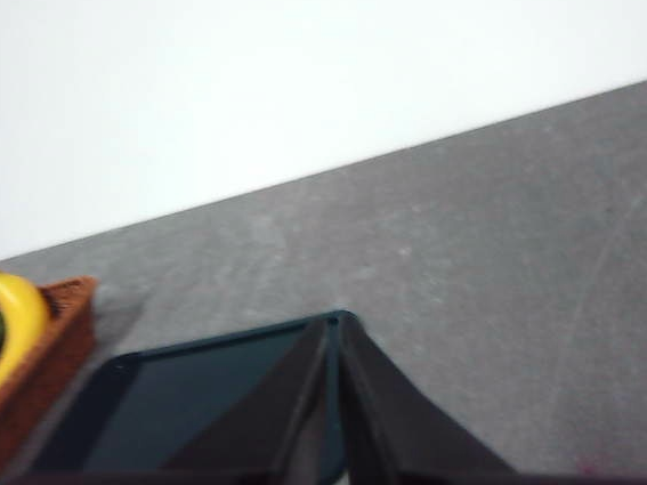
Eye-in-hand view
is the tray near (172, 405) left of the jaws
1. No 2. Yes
2
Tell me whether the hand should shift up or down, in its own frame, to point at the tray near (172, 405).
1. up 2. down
2
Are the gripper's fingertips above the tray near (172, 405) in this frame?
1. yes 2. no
1
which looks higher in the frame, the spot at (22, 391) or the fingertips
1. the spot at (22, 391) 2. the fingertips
2
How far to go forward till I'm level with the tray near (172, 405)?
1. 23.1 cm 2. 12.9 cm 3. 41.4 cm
1
